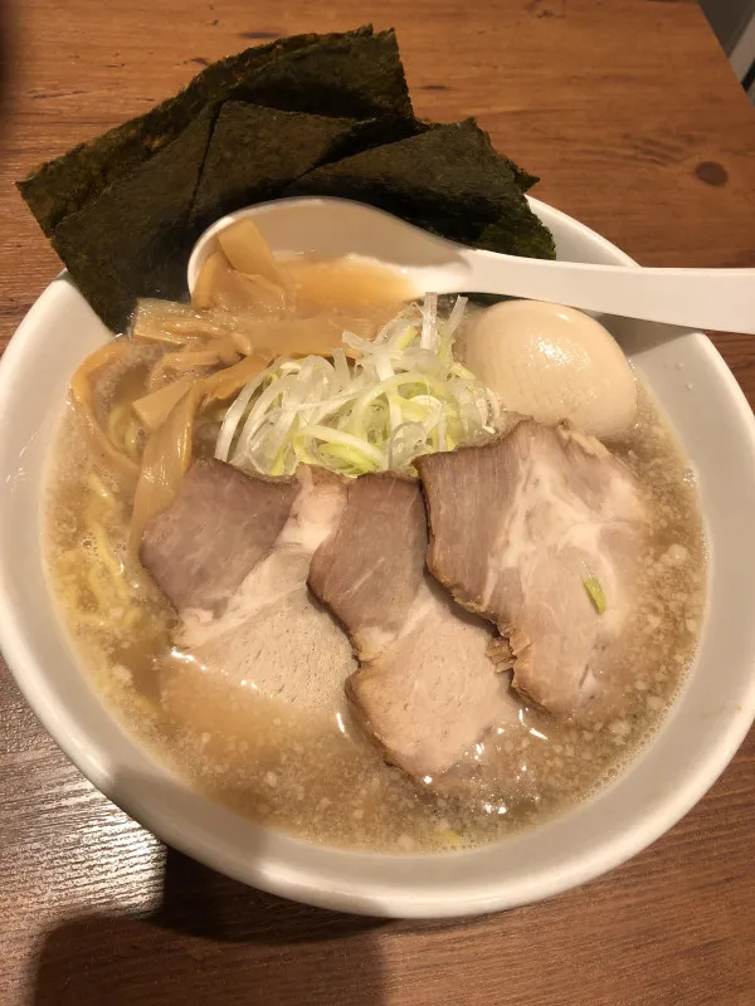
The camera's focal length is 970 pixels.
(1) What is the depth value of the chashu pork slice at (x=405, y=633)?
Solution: 25.0 centimeters
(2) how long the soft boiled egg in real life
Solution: 5.5 centimeters
